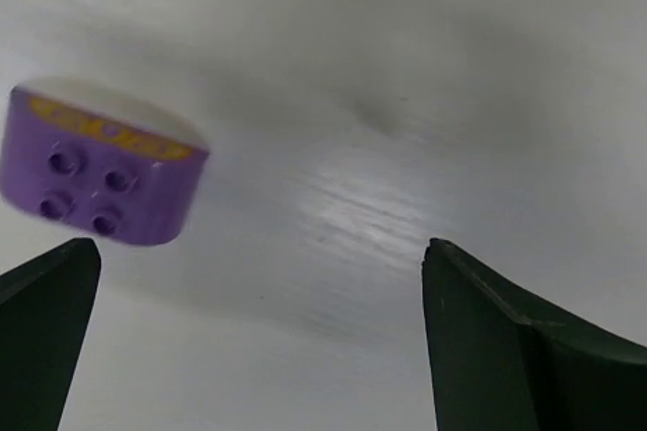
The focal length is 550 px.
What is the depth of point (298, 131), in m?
0.176
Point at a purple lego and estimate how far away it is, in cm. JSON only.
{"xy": [107, 177], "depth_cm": 16.1}
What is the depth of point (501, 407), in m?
0.093
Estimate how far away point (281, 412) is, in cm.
23.7
